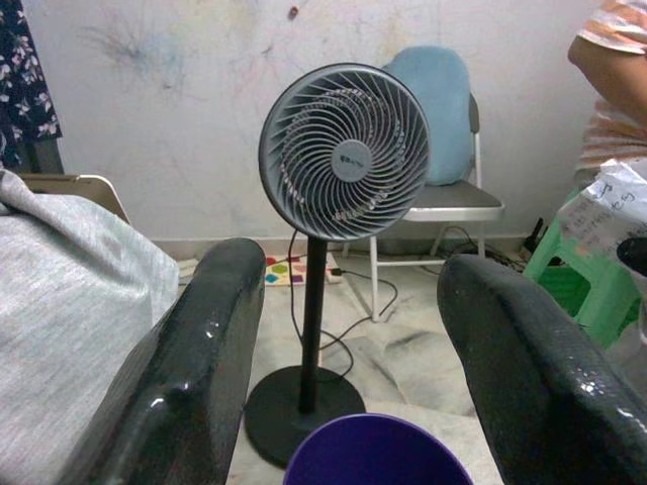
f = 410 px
### Range to the surface at 519,344? Roughly is fine.
Its depth is about 65 mm.

### Range to the surface at 596,73? Roughly is fine.
Its depth is about 874 mm.

### Range to the surface at 137,27? Roughly is fine.
Its depth is about 1219 mm.

### Range to the surface at 17,83? Roughly is fine.
Its depth is about 953 mm.

